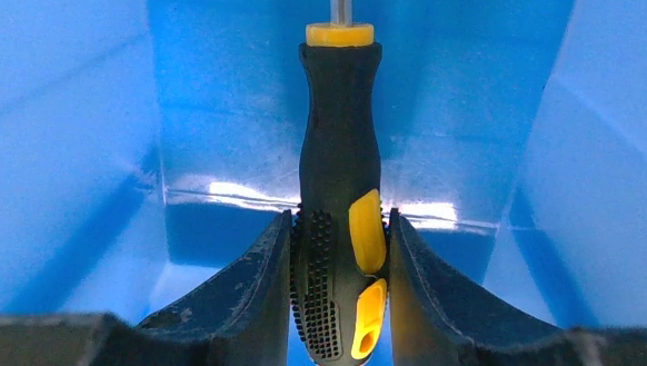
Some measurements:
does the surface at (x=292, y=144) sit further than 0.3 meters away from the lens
No.

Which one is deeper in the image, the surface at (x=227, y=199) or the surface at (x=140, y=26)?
That would be the surface at (x=227, y=199).

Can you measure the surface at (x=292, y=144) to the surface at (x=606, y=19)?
That's roughly 0.102 meters.

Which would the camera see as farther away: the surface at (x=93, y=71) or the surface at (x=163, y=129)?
I think the surface at (x=163, y=129).

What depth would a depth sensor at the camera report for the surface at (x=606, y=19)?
0.124 meters.

